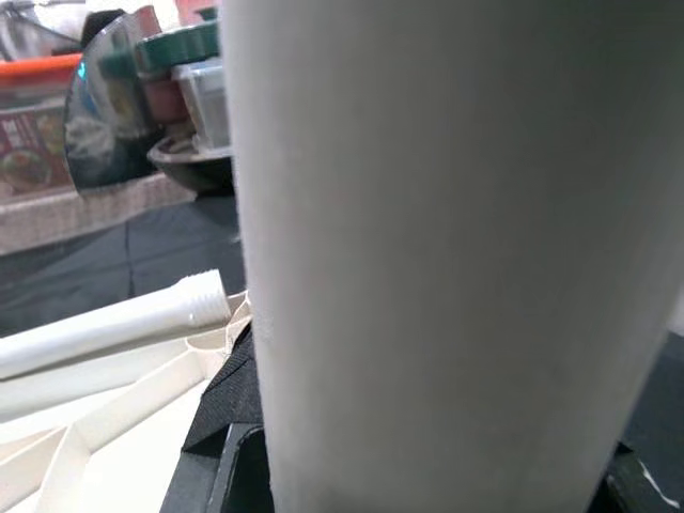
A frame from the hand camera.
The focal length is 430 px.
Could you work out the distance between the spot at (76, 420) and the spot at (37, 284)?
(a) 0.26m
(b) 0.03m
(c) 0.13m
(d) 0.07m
a
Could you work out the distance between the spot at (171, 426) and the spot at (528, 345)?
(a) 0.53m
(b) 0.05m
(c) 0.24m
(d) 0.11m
c
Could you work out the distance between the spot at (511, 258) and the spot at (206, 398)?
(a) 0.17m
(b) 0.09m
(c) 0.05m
c
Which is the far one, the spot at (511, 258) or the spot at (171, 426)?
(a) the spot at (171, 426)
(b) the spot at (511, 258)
a
